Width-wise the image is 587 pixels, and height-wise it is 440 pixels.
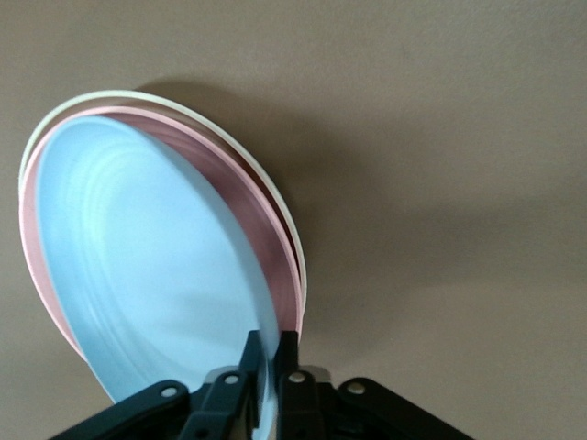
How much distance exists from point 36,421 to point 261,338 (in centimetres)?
38.5

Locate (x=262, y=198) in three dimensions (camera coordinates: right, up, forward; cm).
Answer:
(-1.6, 1.1, 17.4)

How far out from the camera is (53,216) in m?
0.21

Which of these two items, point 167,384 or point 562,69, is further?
point 562,69

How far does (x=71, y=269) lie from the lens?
0.745ft

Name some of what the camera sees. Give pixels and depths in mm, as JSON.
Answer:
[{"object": "beige plate", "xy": [138, 100], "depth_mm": 200}]

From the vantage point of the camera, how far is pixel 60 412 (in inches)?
13.99

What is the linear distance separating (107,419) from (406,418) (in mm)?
82

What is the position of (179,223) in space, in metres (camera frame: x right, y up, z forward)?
(-0.063, -0.001, 0.192)

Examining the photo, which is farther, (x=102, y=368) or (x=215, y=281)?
(x=102, y=368)

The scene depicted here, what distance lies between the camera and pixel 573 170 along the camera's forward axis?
0.16 meters

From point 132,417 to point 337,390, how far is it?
0.201ft

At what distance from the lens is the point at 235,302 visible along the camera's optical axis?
191mm

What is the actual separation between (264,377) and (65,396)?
0.32 metres

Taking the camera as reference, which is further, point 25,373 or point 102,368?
point 25,373

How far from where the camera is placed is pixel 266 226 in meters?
0.17

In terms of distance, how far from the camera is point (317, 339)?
227 mm

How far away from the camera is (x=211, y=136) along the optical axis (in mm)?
194
